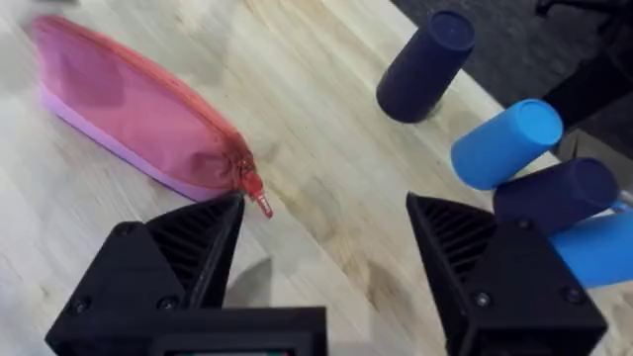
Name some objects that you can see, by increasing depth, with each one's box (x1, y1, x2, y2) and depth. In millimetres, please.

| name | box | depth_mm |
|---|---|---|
| pink pencil case | [32, 16, 272, 218] | 315 |
| dark navy cup | [494, 158, 619, 235] | 354 |
| blue cup | [551, 212, 633, 288] | 360 |
| dark navy cup | [376, 11, 475, 123] | 380 |
| blue cup | [451, 99, 563, 190] | 392 |

